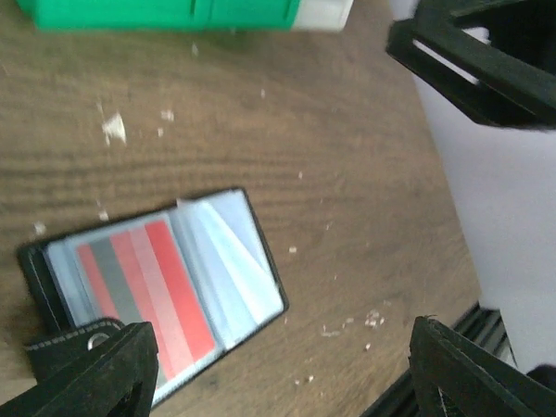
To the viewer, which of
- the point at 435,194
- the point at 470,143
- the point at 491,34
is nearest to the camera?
the point at 491,34

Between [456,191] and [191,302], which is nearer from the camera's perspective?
[191,302]

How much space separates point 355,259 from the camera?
1.250ft

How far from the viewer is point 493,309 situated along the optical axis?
2.239 feet

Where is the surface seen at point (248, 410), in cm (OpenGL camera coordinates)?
(-2.0, -13.5, -24.0)

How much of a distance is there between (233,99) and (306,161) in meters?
0.097

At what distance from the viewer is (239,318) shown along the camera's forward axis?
242 mm

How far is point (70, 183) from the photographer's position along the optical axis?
20.1cm

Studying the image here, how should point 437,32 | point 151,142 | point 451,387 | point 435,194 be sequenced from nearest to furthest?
point 451,387 < point 437,32 < point 151,142 < point 435,194

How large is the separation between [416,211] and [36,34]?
482 millimetres

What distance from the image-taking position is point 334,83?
46.0cm

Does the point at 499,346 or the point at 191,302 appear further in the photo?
the point at 499,346

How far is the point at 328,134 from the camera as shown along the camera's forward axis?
16.29 inches

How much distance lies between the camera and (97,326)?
171mm

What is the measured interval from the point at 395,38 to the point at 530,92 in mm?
71

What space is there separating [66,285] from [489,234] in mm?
707

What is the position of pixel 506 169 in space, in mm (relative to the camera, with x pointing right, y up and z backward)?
(415, 71, -649)

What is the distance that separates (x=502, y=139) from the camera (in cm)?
65.2

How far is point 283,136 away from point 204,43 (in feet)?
0.352

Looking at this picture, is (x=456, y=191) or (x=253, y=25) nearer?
(x=253, y=25)

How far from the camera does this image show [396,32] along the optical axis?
184 mm

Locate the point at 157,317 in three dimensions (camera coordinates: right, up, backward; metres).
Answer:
(-0.067, -0.061, -0.202)

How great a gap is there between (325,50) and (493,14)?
0.311 m
